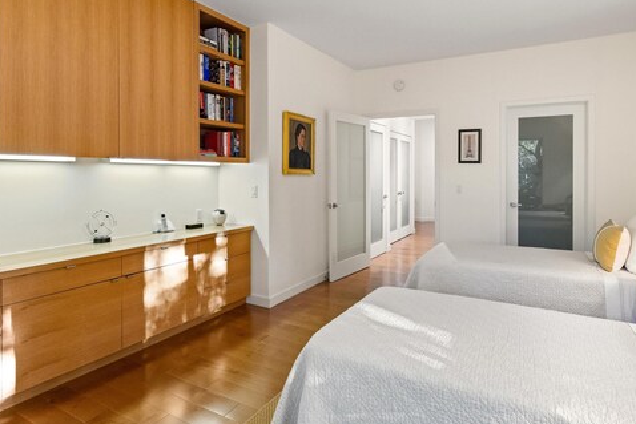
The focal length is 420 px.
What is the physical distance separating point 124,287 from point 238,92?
83.2 inches

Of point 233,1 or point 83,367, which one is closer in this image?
point 83,367

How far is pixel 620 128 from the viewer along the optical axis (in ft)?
13.9

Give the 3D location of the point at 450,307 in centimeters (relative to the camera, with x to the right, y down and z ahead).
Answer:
(72, 52, 221)

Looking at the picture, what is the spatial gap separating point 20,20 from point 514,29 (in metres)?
4.10

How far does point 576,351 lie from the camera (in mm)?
1638

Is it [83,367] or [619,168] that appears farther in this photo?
[619,168]

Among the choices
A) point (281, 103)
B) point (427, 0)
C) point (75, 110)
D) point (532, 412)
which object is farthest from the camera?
point (281, 103)

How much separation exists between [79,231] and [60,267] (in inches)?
25.3

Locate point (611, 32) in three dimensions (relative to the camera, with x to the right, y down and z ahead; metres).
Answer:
(3.01, -1.84, 4.18)

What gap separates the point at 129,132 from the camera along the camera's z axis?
3.08 m

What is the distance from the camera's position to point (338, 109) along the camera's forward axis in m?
5.36

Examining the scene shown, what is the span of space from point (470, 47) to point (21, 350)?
485cm

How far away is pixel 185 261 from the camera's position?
132 inches

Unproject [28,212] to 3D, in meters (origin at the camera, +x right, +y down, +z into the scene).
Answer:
(-1.89, 0.00, 2.78)

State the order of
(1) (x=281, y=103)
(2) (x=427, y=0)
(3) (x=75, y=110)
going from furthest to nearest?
1. (1) (x=281, y=103)
2. (2) (x=427, y=0)
3. (3) (x=75, y=110)

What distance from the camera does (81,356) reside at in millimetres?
2631

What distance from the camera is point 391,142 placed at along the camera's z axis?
7.62 m

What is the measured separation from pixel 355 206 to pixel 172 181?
101 inches

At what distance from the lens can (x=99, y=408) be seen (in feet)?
7.75

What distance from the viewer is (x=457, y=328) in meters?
1.90

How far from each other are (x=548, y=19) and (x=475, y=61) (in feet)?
3.64

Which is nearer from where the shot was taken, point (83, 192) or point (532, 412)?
point (532, 412)
